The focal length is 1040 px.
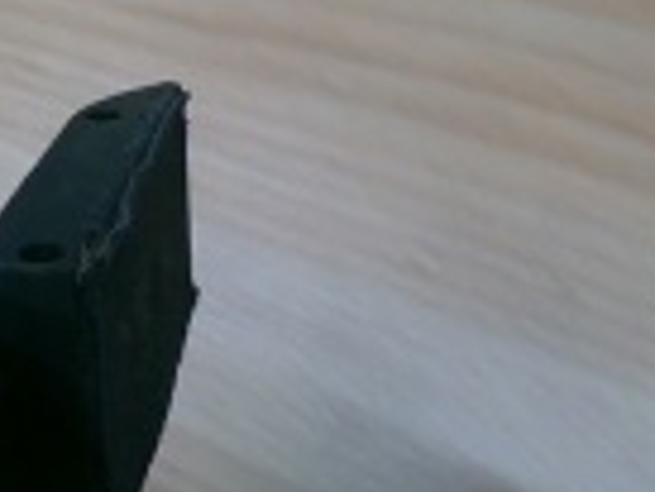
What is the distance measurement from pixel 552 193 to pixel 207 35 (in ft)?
0.196

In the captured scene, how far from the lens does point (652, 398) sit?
0.454 feet

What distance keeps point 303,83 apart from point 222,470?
62 mm

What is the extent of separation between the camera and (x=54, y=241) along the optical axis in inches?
2.92

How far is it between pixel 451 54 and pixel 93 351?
0.108m

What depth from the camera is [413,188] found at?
0.153 m

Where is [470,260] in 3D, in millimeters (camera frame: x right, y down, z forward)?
(20, 2, 147)

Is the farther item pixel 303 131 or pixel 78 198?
pixel 303 131

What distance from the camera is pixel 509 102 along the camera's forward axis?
6.40 inches

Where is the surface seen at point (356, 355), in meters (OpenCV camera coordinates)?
(0.004, 0.014, 0.139)

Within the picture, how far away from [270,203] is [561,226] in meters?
0.042

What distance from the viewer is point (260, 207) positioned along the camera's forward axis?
150mm

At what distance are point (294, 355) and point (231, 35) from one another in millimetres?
57

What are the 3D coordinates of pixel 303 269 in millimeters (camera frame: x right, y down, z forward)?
(-3, 3, 145)

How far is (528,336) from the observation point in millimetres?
142

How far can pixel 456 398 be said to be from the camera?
0.137 m

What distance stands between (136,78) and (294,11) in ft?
0.095

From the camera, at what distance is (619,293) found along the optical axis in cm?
14.6

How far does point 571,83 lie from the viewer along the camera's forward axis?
0.165 meters
